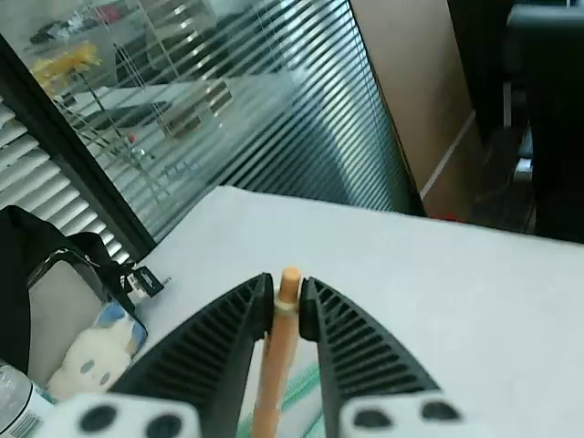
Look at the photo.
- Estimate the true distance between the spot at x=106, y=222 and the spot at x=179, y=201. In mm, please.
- 149 mm or so.
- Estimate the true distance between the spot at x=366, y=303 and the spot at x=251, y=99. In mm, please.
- 576 mm or so.
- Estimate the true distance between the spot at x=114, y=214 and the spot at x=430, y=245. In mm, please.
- 477 mm or so.
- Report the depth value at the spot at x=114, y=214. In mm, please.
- Somewhere near 651 mm.
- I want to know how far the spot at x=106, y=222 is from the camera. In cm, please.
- Roughly 65.5 cm.
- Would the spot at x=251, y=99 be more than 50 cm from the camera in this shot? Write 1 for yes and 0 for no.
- 1
